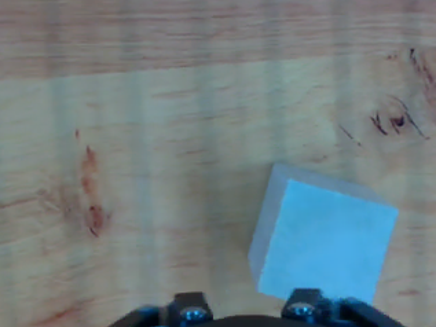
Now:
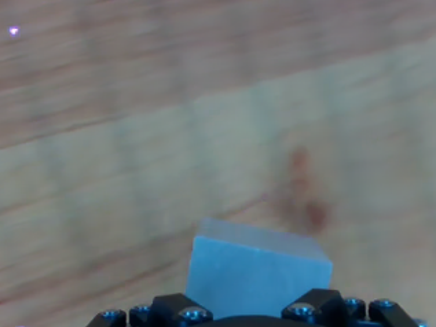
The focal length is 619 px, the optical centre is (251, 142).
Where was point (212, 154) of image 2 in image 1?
[5, 138]
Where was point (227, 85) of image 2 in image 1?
[31, 72]
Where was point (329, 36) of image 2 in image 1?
[142, 42]
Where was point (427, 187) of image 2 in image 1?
[217, 207]
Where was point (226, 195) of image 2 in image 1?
[13, 182]
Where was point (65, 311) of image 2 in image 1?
out of view
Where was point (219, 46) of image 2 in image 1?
[28, 31]
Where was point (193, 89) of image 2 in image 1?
out of view
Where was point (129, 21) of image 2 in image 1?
out of view
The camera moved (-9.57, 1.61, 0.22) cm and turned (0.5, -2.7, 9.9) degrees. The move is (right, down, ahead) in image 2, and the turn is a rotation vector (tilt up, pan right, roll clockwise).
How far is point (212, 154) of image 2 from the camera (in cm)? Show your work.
Match in image 1: (5, 138)
Lens distortion: small
Without the rotation = (5, 138) rotated by (-0.5, 2.7, -9.9) degrees = (41, 183)
Disparity in x = 41 - 212 = -171 px
Pixels from centre = 41 - 251 = -210 px
Depth = (focal length * move right - pixels from centre * move ahead) / disparity = (619 * (-9.57) - (-210) * 0.22) / (-171) = (-5923.83 - (-46.2)) / (-171) = -5877.63 / (-171) = 34.4 cm
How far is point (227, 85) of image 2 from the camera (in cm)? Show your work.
Match in image 1: (31, 72)
Lens distortion: small
Without the rotation = (31, 72) rotated by (-0.5, 2.7, -9.9) degrees = (55, 114)
Disparity in x = 55 - 227 = -172 px
Pixels from centre = 55 - 251 = -196 px
Depth = (focal length * move right - pixels from centre * move ahead) / disparity = (619 * (-9.57) - (-196) * 0.22) / (-172) = (-5923.83 - (-43.12)) / (-172) = -5880.71 / (-172) = 34.2 cm
